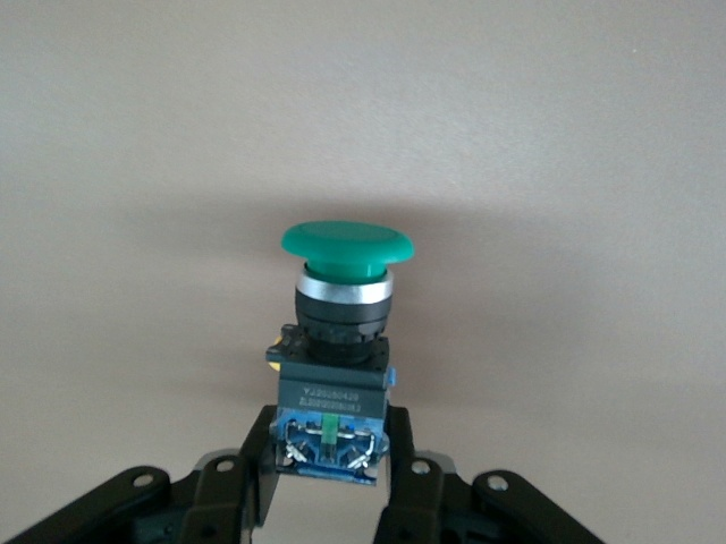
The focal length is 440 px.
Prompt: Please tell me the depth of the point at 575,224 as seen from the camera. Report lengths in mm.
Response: 220

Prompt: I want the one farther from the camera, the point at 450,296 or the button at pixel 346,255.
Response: point at 450,296

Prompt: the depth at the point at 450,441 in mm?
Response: 247

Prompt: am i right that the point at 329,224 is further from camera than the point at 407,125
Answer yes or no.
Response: No.

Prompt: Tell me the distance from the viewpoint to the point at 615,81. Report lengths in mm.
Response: 206

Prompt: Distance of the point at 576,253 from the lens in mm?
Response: 223

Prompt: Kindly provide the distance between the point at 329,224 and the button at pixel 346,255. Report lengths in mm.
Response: 28

